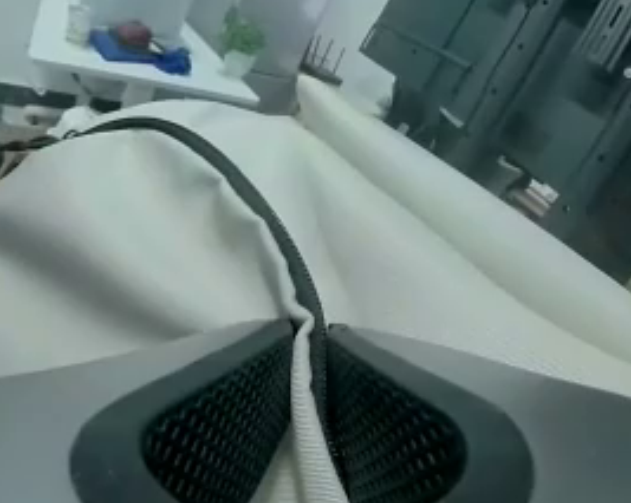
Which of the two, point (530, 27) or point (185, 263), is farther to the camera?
point (530, 27)

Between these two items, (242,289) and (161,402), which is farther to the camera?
(242,289)

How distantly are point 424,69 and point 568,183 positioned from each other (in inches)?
18.34

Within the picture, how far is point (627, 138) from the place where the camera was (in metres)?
0.409

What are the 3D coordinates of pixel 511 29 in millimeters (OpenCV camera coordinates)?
(422, -436, 588)

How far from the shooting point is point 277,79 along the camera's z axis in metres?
1.700

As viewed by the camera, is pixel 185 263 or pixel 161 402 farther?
pixel 185 263

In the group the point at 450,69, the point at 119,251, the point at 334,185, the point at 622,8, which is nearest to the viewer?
the point at 119,251

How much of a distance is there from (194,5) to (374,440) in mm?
1829

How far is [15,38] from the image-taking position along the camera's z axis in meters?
1.221

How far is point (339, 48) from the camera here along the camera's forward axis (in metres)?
2.073

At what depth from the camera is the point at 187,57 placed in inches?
33.57

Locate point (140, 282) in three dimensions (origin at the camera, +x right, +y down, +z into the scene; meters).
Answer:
(-0.065, 0.014, 0.131)

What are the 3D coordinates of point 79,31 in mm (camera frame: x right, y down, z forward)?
(-592, -495, 659)

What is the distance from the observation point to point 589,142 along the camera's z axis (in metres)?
0.510

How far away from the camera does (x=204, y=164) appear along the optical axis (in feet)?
0.471

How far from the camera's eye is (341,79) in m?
2.196

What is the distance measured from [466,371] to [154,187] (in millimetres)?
130

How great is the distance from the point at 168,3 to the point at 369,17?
1690mm

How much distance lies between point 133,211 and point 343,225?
0.087 metres

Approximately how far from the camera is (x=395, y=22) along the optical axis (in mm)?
843

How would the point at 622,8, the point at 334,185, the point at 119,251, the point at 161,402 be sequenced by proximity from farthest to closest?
the point at 622,8 > the point at 334,185 > the point at 119,251 > the point at 161,402

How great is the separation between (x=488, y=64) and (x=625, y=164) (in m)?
0.342
